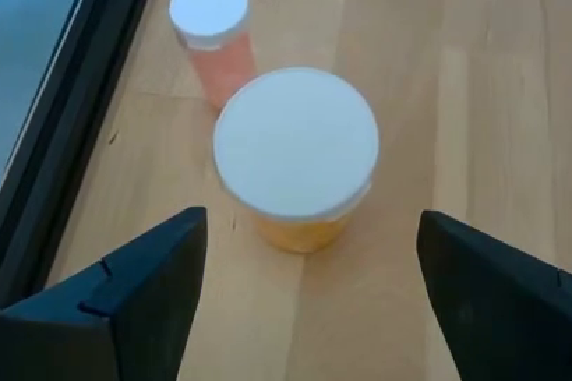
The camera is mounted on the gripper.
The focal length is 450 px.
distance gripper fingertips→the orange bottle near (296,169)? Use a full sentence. Measured at the fingertips, my distance to the orange bottle near (296,169) is 1.7 cm.
